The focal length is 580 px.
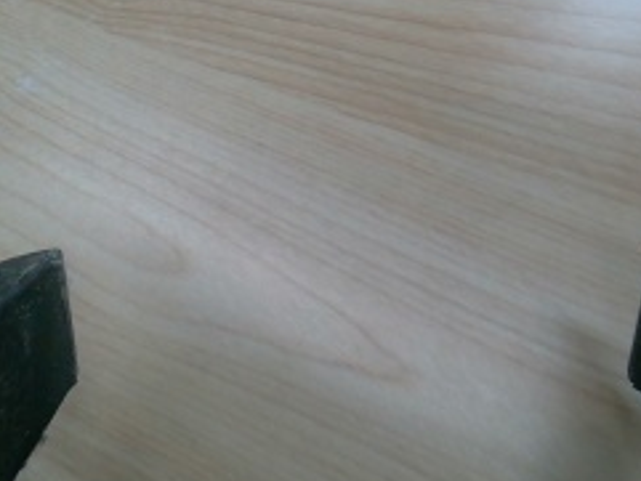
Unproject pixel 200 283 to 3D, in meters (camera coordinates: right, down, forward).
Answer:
(-0.024, 0.008, 0.113)

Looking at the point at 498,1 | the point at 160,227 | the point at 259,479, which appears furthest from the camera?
the point at 498,1

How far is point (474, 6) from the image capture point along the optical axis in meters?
0.14

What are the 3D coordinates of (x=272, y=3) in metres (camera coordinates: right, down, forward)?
(-0.012, -0.060, 0.145)

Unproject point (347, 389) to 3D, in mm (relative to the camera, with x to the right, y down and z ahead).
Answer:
(5, 26, 103)

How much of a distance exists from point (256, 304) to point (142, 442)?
0.03 meters

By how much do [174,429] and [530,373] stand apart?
64 millimetres

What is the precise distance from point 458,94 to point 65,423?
4.12 inches

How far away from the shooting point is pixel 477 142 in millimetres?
124

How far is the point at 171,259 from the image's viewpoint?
4.57 inches

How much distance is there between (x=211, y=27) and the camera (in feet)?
0.47

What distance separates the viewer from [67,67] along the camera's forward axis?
0.14m

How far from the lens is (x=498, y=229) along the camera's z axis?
0.12m

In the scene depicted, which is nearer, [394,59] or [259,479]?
[259,479]

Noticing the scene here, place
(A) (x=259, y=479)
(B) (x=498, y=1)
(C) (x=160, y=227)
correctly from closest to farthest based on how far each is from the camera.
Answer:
(A) (x=259, y=479) → (C) (x=160, y=227) → (B) (x=498, y=1)

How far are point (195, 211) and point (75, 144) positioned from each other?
0.04 meters

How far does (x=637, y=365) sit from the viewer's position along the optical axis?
0.10 meters

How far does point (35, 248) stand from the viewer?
120 millimetres

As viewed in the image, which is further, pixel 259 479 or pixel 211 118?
pixel 211 118

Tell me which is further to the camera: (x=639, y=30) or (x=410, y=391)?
(x=639, y=30)

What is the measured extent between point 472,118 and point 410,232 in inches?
1.23

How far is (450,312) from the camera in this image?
0.11m

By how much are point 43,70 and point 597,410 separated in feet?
0.47
